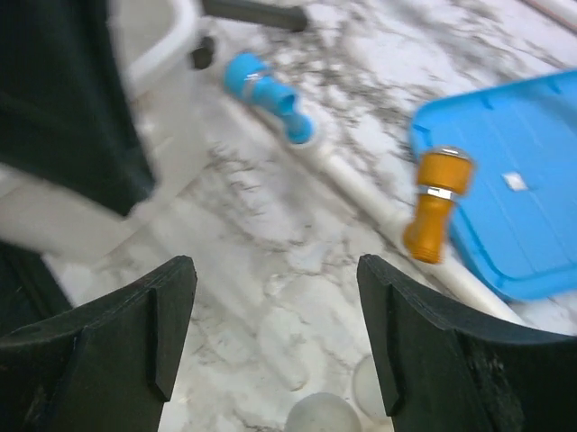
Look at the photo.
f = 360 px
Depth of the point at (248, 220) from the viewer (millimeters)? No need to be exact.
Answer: 371 millimetres.
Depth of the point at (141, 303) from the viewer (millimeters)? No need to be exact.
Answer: 97 millimetres.
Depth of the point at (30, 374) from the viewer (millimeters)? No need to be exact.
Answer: 56 millimetres.
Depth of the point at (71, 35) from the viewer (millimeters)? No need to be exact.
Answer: 123 millimetres.
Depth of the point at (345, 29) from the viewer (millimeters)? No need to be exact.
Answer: 478 millimetres.
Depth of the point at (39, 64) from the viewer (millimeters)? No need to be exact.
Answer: 122 millimetres.
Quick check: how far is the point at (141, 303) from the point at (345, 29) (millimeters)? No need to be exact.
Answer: 487 millimetres.
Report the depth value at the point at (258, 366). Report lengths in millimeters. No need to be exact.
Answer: 318 millimetres.
